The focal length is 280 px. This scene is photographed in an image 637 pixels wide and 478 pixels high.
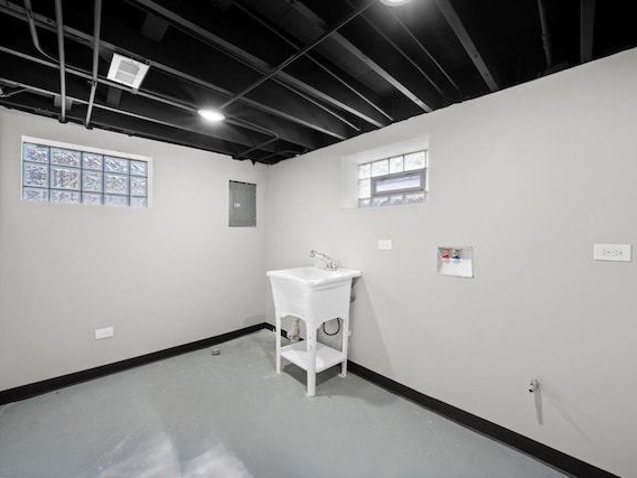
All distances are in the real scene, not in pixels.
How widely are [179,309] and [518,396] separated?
3.27 metres

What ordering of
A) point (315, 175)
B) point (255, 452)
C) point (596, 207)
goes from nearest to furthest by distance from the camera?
point (596, 207) → point (255, 452) → point (315, 175)

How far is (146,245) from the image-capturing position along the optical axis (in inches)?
118

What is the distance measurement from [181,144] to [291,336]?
2.50m

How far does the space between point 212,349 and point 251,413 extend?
4.53 feet

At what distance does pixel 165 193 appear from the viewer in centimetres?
311

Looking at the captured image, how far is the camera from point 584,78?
61.2 inches

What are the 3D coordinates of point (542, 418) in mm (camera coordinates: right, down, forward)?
(1415, 1130, 1704)

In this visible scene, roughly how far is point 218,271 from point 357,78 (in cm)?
270

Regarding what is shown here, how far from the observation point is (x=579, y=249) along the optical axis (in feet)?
5.15

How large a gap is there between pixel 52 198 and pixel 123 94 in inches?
45.3

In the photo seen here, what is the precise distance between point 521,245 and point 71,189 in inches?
147

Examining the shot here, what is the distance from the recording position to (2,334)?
2318 millimetres

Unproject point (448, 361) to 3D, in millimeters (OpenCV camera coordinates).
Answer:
(1011, 947, 2122)

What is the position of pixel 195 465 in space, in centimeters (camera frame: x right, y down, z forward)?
(-74, 137, 171)

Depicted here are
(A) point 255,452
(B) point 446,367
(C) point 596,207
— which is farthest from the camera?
(B) point 446,367

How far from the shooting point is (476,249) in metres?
1.97

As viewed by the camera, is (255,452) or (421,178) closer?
(255,452)

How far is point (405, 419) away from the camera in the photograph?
6.89 feet

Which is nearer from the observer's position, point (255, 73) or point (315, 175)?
point (255, 73)

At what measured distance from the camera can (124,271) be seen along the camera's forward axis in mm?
2878

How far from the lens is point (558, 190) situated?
164 cm

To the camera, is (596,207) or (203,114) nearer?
(596,207)
